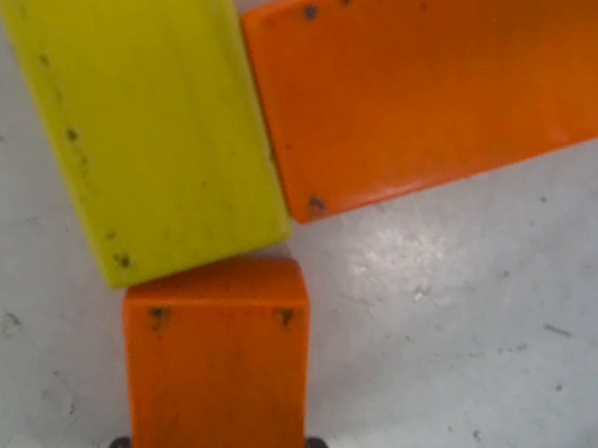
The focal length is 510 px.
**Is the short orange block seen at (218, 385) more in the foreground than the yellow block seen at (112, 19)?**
no

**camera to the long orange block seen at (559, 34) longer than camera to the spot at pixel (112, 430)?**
no

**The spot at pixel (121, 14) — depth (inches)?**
approx. 2.2 in

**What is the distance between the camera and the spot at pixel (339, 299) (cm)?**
approx. 9.5 cm

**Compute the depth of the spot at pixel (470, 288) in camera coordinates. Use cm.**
approx. 9.8 cm

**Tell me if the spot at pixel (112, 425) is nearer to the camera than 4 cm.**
no

